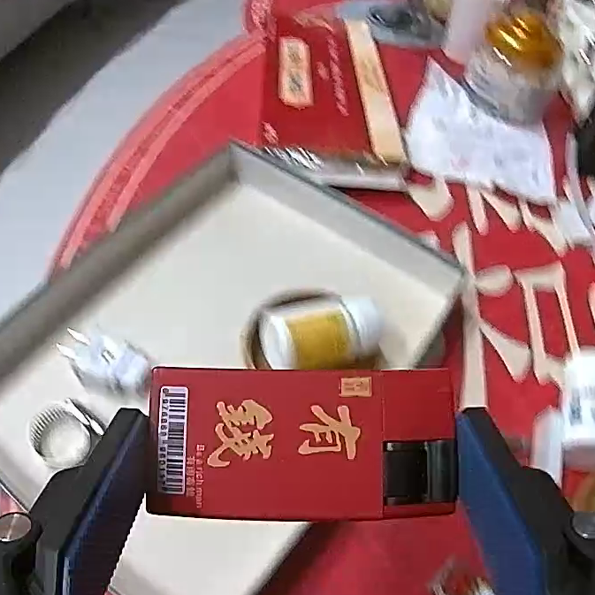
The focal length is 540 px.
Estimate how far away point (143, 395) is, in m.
0.305
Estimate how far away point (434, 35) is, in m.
0.654
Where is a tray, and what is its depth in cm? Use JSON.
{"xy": [179, 280], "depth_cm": 36.3}
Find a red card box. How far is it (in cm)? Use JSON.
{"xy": [252, 444], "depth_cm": 11.0}
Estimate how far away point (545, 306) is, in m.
0.392
